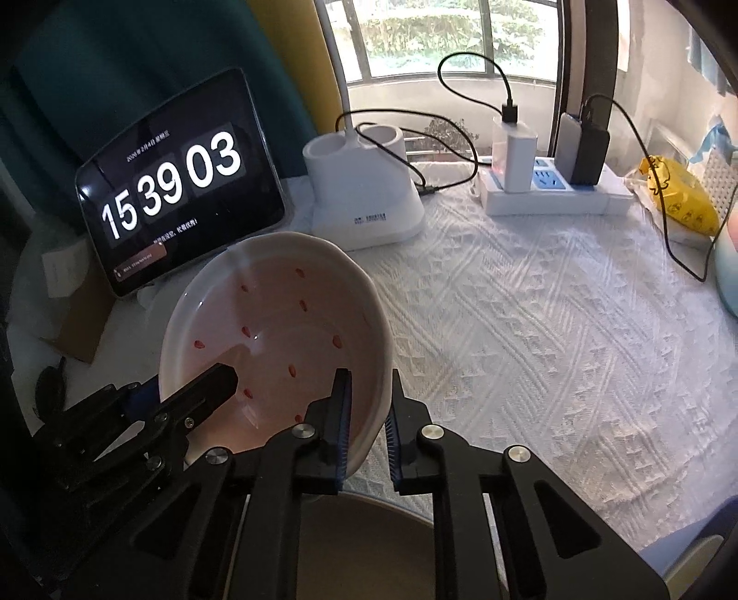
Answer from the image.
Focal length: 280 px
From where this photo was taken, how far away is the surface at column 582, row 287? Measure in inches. 7.0
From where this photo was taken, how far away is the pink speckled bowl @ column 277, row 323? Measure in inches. 6.2
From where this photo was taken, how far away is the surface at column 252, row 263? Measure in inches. 5.3
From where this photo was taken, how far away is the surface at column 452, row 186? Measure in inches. 10.2
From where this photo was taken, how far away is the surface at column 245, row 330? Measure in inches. 6.1
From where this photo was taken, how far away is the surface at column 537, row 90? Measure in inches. 45.3
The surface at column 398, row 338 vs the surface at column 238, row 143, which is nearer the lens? surface at column 398, row 338
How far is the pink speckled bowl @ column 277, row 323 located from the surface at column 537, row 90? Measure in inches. 78.8
